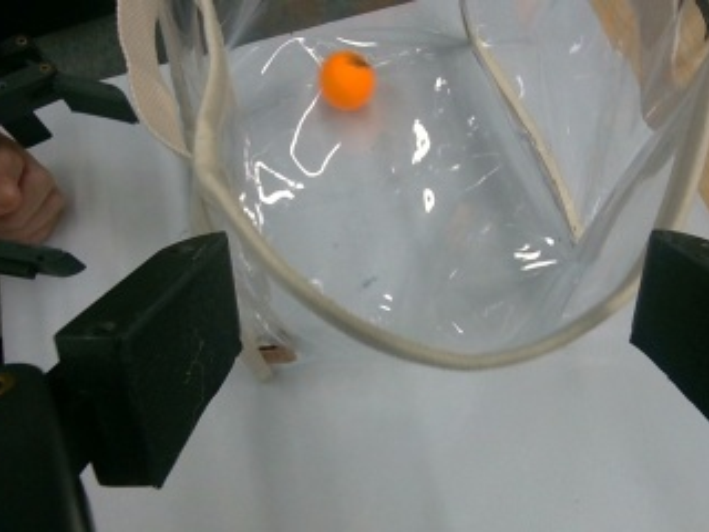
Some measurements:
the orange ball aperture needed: 42 mm
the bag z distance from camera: 346 mm
